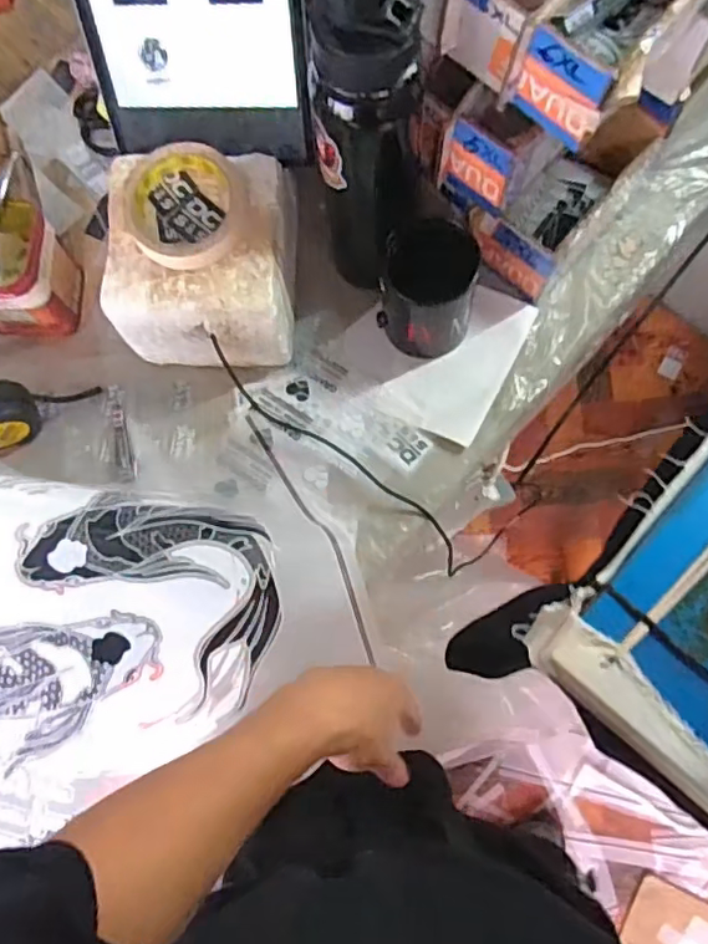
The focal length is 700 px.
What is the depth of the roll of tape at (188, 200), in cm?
54.3
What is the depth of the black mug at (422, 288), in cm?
60.4
